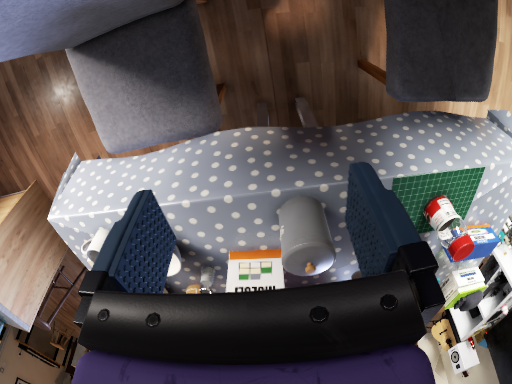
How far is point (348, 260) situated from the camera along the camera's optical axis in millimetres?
731

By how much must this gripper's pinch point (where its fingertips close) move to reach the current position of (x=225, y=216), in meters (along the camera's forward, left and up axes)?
(0.486, 0.070, -0.051)

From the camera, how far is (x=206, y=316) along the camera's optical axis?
0.061 meters

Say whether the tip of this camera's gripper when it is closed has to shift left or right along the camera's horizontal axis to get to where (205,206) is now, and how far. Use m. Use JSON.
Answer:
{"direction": "left", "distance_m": 0.114}

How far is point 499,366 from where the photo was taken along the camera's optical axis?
1.514m

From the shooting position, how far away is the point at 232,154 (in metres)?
0.687

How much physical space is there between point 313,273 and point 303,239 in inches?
3.84

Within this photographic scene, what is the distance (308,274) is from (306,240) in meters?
0.098

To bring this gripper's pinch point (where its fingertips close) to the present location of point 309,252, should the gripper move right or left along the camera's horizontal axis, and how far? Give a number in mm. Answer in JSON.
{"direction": "right", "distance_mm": 101}

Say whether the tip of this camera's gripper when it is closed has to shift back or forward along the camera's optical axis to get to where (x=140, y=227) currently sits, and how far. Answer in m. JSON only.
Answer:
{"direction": "back", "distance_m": 0.023}

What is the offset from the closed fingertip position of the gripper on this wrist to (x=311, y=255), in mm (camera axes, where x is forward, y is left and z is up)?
(348, -106, -112)

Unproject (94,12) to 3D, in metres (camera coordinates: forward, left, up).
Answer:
(0.365, 0.317, 0.352)

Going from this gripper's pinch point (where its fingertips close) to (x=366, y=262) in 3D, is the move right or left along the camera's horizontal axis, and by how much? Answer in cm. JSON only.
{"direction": "right", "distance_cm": 4.7}

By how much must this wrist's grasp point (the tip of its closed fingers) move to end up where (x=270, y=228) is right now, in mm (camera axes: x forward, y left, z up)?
(511, -37, -82)

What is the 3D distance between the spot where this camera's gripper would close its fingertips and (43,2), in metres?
0.412

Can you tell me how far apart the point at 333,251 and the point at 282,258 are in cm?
9.9

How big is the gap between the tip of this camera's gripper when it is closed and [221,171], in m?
0.524

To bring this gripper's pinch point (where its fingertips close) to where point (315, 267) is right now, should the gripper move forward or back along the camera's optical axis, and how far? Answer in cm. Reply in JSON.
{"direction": "forward", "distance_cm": 34.9}

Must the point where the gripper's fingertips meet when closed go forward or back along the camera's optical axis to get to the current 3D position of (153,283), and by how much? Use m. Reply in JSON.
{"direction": "back", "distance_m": 0.019}

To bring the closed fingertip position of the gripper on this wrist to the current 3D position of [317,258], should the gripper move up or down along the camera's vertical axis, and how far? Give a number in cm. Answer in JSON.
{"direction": "down", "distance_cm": 12.0}
